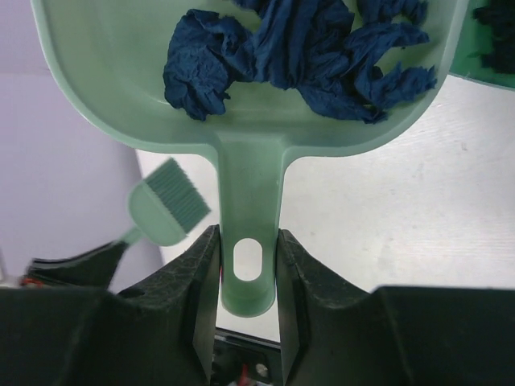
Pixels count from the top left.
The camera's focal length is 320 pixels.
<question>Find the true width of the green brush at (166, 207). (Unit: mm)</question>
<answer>around 139 millimetres</answer>
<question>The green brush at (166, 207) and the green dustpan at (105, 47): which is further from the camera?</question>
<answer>the green brush</answer>
